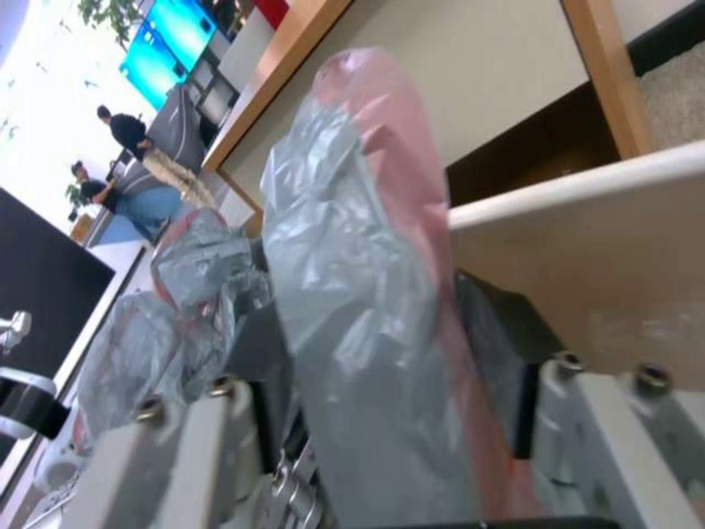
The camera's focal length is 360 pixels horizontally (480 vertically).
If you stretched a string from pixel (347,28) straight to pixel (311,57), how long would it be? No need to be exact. About 4 cm
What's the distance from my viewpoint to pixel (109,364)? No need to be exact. About 85 cm
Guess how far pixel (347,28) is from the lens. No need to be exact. About 30 cm
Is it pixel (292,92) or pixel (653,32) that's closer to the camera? Pixel (292,92)
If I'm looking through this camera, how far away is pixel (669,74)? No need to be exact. About 56 cm
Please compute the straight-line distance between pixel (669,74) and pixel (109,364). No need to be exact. About 118 cm
